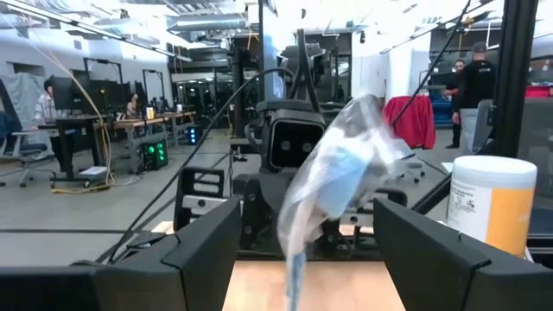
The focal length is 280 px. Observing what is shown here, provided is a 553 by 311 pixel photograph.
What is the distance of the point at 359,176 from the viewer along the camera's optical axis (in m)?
0.093

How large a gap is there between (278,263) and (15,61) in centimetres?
620.7

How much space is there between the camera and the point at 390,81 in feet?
18.239

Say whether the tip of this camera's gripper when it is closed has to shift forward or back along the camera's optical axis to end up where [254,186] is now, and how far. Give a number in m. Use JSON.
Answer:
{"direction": "forward", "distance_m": 0.103}

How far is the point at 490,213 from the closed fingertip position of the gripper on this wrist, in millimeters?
434

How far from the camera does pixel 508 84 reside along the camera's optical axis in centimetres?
46.7

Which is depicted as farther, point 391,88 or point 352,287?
point 391,88

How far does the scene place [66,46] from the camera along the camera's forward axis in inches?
187.67

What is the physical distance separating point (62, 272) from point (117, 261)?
0.616 metres

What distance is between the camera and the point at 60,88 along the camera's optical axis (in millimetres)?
3744

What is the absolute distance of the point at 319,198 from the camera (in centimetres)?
9.9

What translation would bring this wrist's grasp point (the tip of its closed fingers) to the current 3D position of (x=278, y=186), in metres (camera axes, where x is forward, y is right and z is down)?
(0.095, -0.010, 0.001)

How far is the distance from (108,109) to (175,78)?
1.722 metres

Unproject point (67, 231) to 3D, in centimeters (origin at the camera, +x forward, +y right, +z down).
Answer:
(258.3, -196.8, 68.9)

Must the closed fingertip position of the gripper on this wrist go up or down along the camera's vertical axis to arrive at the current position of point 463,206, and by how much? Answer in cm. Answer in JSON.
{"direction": "down", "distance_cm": 5.8}

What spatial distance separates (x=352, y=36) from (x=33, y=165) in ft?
19.349

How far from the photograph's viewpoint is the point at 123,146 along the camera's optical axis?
443.1 centimetres

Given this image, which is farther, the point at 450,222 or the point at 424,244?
the point at 450,222

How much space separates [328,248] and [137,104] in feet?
17.783

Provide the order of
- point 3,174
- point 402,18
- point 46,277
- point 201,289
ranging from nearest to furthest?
1. point 46,277
2. point 201,289
3. point 3,174
4. point 402,18

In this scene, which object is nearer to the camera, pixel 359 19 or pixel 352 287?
pixel 352 287

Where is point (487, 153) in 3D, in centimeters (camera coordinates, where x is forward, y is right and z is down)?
(49.2, 37.1, -0.8)

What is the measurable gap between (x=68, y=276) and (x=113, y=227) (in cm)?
311.5

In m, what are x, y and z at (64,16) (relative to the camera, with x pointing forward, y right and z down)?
(4.592, -3.556, -2.345)

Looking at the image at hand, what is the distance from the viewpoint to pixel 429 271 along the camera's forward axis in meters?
0.072

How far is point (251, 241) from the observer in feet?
0.698

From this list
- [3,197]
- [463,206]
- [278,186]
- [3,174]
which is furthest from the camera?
[3,174]
